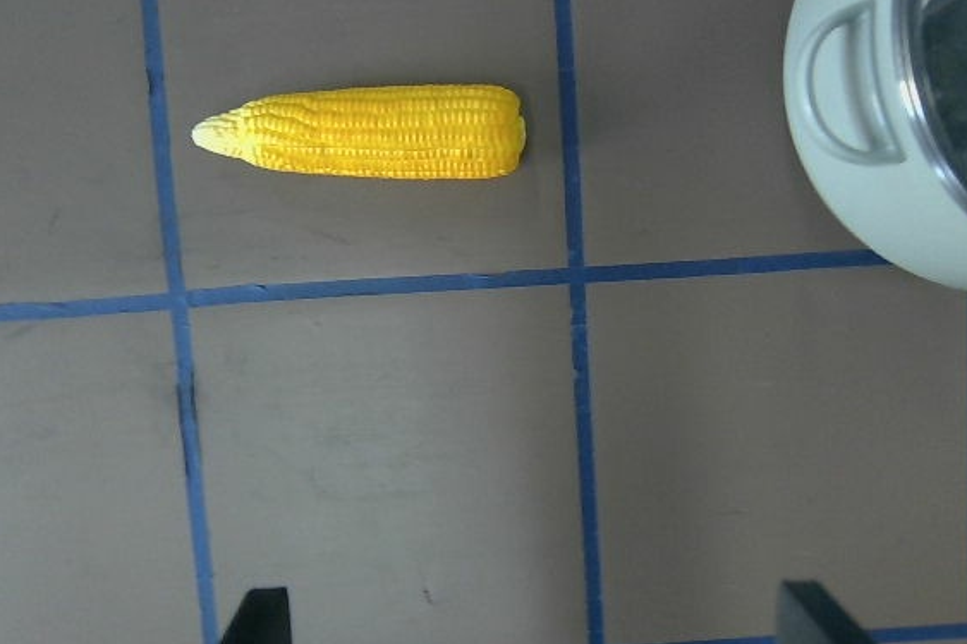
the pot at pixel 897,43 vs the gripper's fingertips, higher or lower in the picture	higher
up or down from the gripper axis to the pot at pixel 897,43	up
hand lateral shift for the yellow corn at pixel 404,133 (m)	left 0.04
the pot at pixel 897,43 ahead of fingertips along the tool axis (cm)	19
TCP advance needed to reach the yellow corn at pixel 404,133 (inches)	11
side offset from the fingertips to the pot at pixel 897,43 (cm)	right 17
